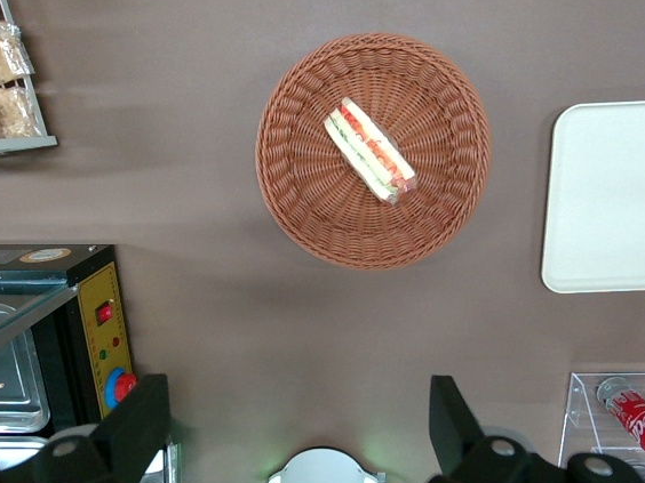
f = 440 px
distance camera the basket at pixel (300, 204)
A rough figure will do. It may not be in the frame, in which case answer "absent". 61cm from the camera.
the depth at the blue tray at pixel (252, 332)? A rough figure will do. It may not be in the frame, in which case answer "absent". absent
Point to any tray, then give the depth in centimeters. It may not be in the frame, in which case answer "absent". (624, 200), 60cm
